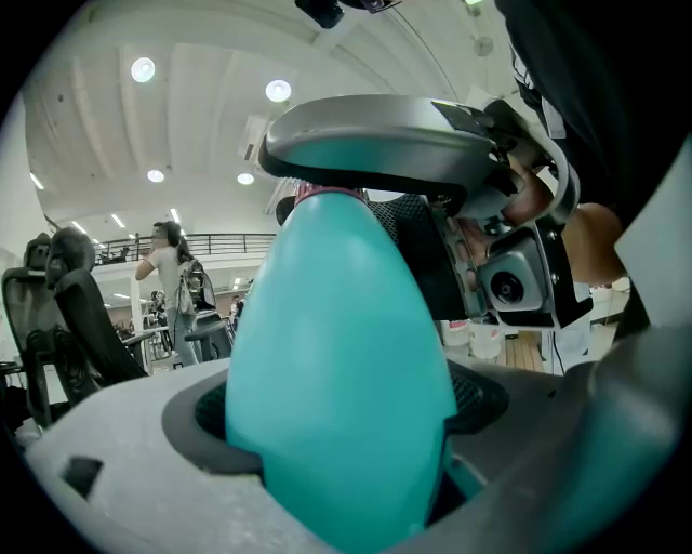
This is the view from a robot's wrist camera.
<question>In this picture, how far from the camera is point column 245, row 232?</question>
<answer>Estimated at 538.3 centimeters.</answer>
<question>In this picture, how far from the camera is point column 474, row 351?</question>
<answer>Estimated at 123.4 centimeters.</answer>
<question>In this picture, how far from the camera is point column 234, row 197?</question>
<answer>Estimated at 496.1 centimeters.</answer>
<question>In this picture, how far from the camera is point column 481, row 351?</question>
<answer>Estimated at 117.9 centimeters.</answer>
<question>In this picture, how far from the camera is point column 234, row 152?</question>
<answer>Estimated at 367.8 centimeters.</answer>
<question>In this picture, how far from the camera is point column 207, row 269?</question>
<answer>Estimated at 432.1 centimeters.</answer>
